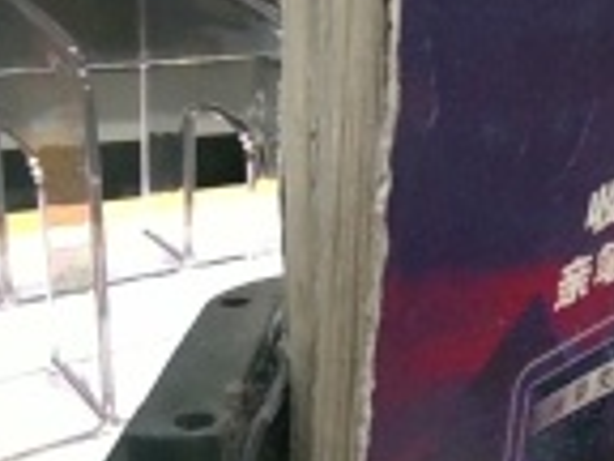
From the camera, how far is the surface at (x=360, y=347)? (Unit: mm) Approx. 89 millimetres.
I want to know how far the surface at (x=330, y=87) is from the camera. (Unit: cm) Approx. 8.6 centimetres.
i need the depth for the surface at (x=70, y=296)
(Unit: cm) Approx. 30.7 centimetres.
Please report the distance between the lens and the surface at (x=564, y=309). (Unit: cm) Approx. 9.8 centimetres.
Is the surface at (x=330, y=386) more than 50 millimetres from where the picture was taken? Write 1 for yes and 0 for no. 1
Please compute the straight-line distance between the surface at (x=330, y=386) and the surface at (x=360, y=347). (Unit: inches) Approx. 0.4 inches.
